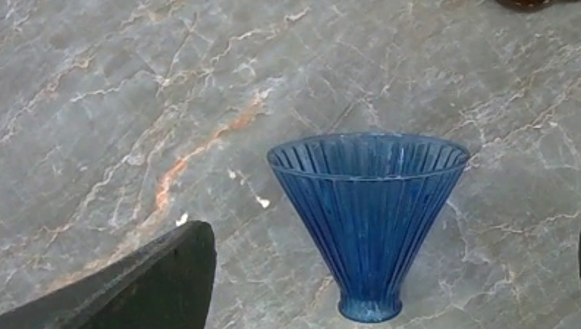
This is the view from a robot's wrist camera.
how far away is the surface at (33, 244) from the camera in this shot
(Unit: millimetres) approximately 392 millimetres
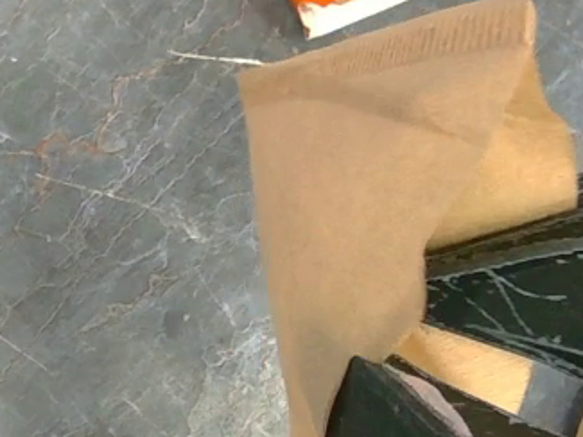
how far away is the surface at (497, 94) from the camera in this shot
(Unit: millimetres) approximately 127 millimetres
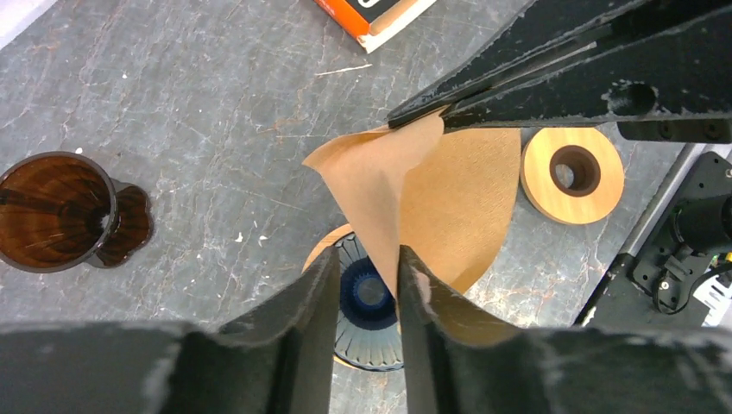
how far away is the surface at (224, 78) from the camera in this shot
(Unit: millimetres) approximately 434 millimetres
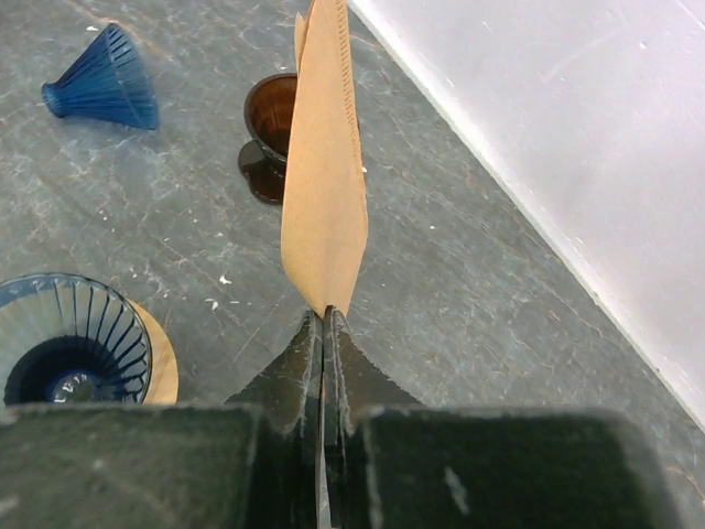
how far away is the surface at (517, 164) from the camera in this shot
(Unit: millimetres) approximately 588 millimetres
